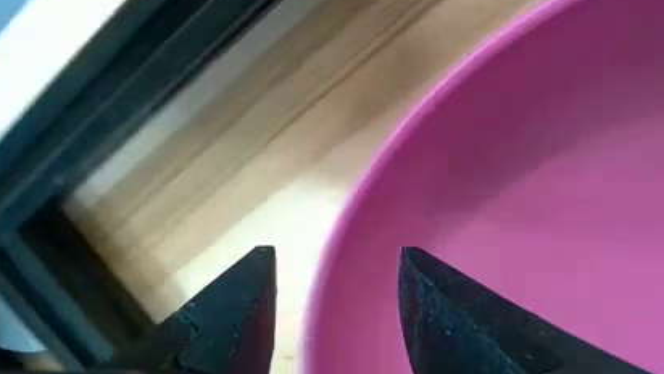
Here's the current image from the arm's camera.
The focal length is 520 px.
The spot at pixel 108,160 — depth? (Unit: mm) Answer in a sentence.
The spot at pixel 108,160 lies at roughly 145 millimetres from the camera.
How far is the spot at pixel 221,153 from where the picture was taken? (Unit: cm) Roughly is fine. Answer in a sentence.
The spot at pixel 221,153 is at a depth of 14 centimetres.
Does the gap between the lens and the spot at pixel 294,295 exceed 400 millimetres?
No
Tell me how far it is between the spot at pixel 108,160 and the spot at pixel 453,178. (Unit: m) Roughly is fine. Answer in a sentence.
The 3D distance between the spot at pixel 108,160 and the spot at pixel 453,178 comes to 0.09 metres.
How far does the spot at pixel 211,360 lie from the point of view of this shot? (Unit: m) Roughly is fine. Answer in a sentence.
The distance between the lens and the spot at pixel 211,360 is 0.06 metres.
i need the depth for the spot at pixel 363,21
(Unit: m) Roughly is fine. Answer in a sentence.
Looking through the camera, the spot at pixel 363,21 is about 0.12 metres away.
